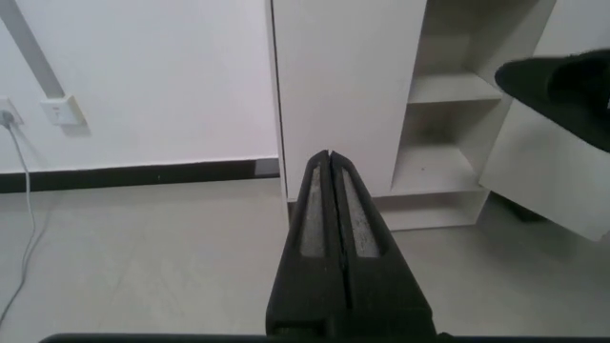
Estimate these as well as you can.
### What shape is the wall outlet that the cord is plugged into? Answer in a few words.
Roughly square

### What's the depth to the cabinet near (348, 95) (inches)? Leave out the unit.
18.9

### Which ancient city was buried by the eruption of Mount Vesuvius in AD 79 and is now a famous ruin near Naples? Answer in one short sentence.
The city was Pompeii.

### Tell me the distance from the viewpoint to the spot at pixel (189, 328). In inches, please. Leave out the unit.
21.2

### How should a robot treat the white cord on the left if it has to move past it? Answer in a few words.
Go around it without tugging

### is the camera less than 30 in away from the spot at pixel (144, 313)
Yes

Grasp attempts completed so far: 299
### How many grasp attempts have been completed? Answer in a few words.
299 grasp attempts

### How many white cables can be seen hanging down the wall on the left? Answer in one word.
One

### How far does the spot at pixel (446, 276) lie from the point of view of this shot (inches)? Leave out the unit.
24.3

